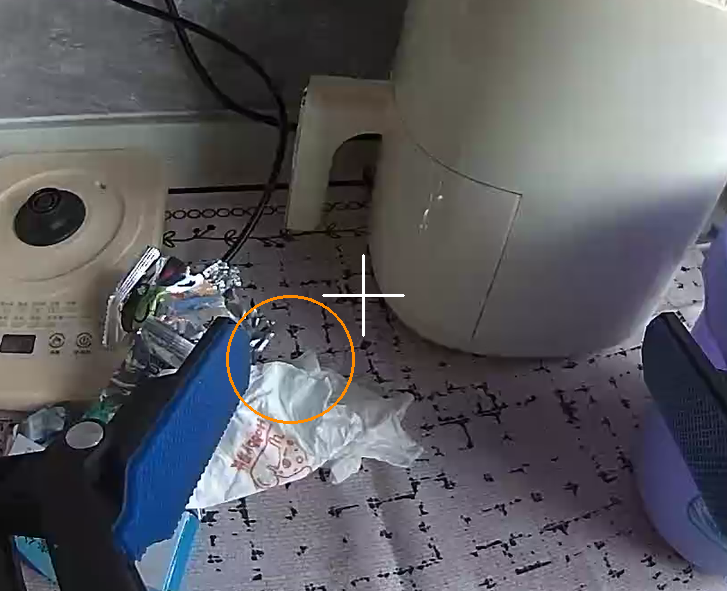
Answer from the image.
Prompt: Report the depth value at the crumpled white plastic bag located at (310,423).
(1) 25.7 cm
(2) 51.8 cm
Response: (1)

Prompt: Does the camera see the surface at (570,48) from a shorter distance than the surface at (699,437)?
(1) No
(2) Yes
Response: (1)

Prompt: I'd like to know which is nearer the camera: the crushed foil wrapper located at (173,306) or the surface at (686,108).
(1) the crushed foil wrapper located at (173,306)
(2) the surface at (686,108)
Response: (2)

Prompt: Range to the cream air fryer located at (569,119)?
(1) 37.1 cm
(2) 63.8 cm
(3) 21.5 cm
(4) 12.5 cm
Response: (3)

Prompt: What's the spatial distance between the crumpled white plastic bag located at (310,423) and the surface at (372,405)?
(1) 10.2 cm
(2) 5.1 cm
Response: (2)

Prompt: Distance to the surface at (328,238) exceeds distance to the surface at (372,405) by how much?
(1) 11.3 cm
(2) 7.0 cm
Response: (1)

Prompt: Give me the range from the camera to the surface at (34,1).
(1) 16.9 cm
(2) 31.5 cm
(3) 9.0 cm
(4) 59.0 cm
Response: (2)

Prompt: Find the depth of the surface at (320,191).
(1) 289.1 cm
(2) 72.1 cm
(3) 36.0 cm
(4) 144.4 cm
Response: (3)

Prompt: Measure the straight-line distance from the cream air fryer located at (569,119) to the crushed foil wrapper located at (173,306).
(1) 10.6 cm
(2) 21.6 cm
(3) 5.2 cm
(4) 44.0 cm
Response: (2)

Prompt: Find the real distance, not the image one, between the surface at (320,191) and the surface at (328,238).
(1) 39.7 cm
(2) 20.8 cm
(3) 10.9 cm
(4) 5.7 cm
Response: (4)

